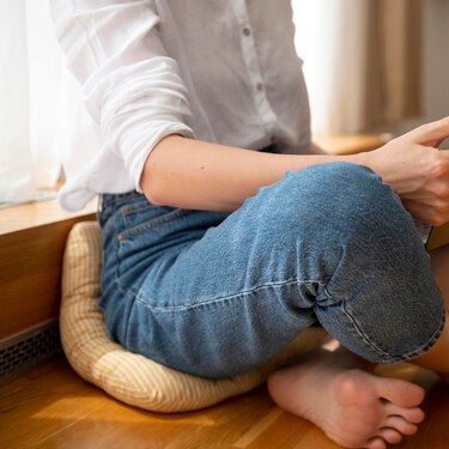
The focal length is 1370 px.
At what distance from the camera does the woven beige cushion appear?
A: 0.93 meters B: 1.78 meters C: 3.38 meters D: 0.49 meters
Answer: B: 1.78 meters
